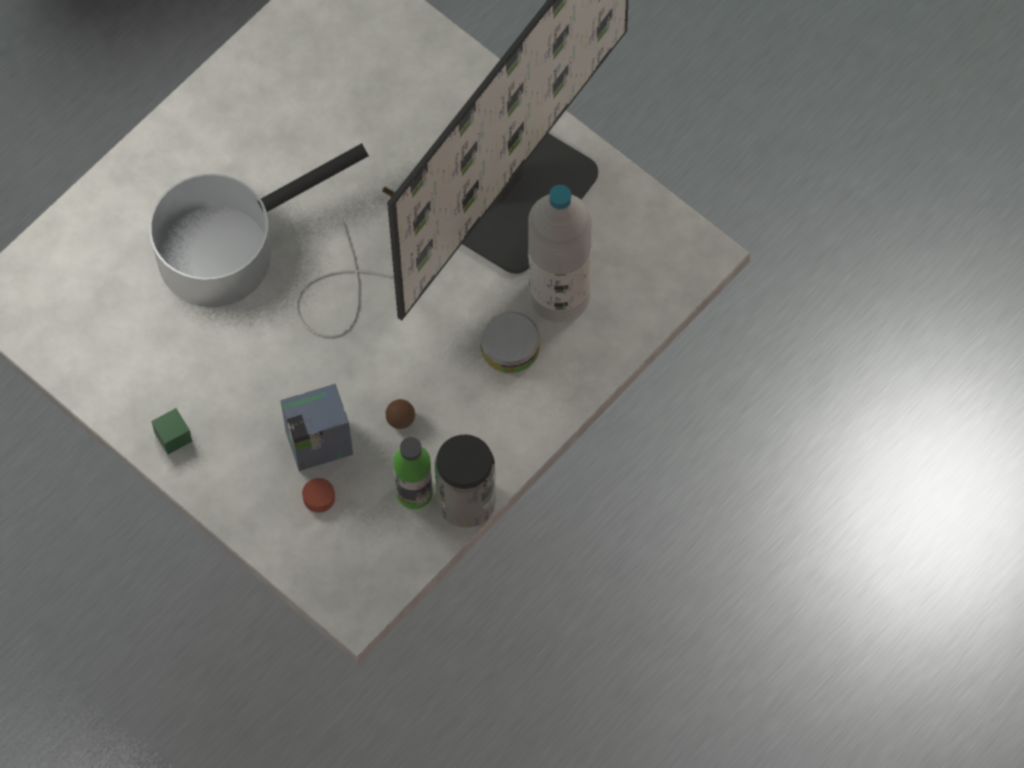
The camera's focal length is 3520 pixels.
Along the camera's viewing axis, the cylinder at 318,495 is 4.9 m out.
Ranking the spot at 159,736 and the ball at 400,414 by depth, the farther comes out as the spot at 159,736.
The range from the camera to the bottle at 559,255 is 4.9 m.
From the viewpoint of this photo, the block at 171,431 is 5.0 m away.
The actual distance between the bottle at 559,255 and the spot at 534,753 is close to 1.2 m.
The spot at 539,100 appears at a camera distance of 5.0 m.
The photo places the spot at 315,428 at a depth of 4.9 m.
